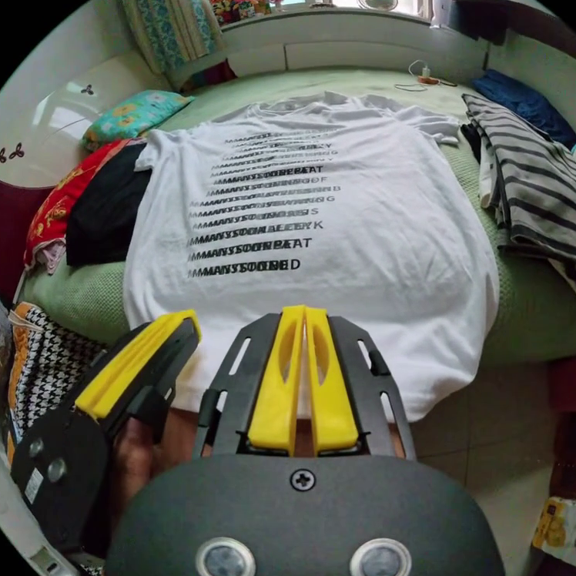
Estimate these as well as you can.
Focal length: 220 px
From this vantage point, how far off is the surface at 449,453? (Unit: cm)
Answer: 39.6 cm.
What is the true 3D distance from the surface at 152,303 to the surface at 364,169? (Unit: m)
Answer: 0.355 m.
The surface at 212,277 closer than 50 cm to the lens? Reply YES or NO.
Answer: YES.
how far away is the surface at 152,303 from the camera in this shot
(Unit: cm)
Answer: 27.2 cm.
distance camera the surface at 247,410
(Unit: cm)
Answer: 6.4 cm.
